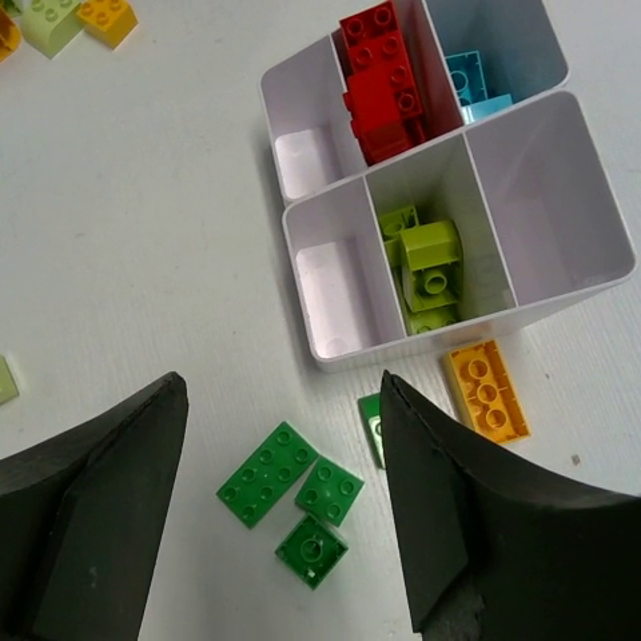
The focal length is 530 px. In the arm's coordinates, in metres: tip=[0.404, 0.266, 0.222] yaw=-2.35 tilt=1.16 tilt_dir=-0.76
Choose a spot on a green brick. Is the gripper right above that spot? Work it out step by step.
Green brick: at (285, 454)
Spot straight below the gripper: (302, 435)
Error right in the image ~ -0.011 m
Error up in the image ~ -0.012 m
Image right, in the arm's axes = (cos(yaw), sin(yaw)) = (cos(-2.35), sin(-2.35)) = (-0.703, -0.711)
Image up, in the arm's axes = (-sin(yaw), cos(yaw)) = (0.711, -0.703)
Move = error right * image right + error up * image up = -0.011 * (-0.703, -0.711) + (-0.012) * (0.711, -0.703) = (-0.001, 0.016) m
Target = tip + move = (0.404, 0.266) + (-0.001, 0.016) = (0.403, 0.282) m
Distance to move = sqrt((-0.001)**2 + 0.016**2) = 0.016 m
Lined up (within 0.02 m)? 0.016 < 0.02, so yes
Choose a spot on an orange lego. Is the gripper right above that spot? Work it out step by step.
Orange lego: at (478, 377)
Spot straight below the gripper: (302, 435)
Error right in the image ~ 0.113 m
Error up in the image ~ 0.037 m
Image right, in the arm's axes = (cos(yaw), sin(yaw)) = (cos(-2.35), sin(-2.35)) = (-0.703, -0.711)
Image up, in the arm's axes = (-sin(yaw), cos(yaw)) = (0.711, -0.703)
Move = error right * image right + error up * image up = 0.113 * (-0.703, -0.711) + 0.037 * (0.711, -0.703) = (-0.053, -0.106) m
Target = tip + move = (0.404, 0.266) + (-0.053, -0.106) = (0.351, 0.160) m
Distance to move = sqrt((-0.053)**2 + (-0.106)**2) = 0.119 m
Lined up (within 0.02 m)? 0.119 >= 0.02, so no
